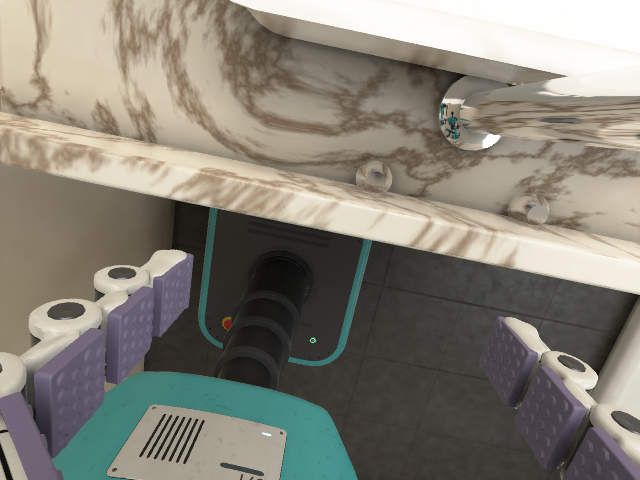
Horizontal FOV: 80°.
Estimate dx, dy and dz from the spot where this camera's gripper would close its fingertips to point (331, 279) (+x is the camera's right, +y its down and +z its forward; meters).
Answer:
(0.026, 0.090, 0.975)

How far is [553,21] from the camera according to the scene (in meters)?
0.327

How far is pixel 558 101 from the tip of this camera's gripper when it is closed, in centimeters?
15.8

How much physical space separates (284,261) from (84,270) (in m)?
0.484

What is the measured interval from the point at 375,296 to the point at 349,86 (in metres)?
1.104

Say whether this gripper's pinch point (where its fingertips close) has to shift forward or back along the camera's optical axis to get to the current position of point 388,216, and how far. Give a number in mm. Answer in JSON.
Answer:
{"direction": "forward", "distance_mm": 161}

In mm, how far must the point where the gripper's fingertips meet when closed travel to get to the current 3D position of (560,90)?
165

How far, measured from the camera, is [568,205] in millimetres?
387

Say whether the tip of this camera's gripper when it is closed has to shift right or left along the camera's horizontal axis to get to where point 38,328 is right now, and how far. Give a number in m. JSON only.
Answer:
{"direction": "left", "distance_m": 0.072}

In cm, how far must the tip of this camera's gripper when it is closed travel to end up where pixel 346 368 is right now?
143.4

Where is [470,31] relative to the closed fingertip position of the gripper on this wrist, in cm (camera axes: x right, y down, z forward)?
(8.3, -15.3, 8.3)

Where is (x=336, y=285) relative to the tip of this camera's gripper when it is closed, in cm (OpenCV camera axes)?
(4.1, 10.8, 98.0)

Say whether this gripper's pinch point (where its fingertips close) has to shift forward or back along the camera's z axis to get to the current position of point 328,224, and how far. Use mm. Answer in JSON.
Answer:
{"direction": "forward", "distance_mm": 166}

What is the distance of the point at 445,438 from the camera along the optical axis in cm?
157.8

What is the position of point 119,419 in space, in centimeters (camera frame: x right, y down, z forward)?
(-24.3, 21.7, 46.0)

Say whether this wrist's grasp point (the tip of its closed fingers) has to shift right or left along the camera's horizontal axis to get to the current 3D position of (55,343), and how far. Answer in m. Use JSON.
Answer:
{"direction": "left", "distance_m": 0.066}

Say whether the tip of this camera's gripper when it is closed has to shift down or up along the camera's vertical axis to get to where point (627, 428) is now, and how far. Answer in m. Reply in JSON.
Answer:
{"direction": "down", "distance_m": 0.019}

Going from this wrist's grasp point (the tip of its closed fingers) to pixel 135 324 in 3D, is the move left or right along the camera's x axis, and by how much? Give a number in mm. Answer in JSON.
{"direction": "left", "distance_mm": 59}

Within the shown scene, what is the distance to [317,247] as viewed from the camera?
1093mm

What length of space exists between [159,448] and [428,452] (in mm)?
1498
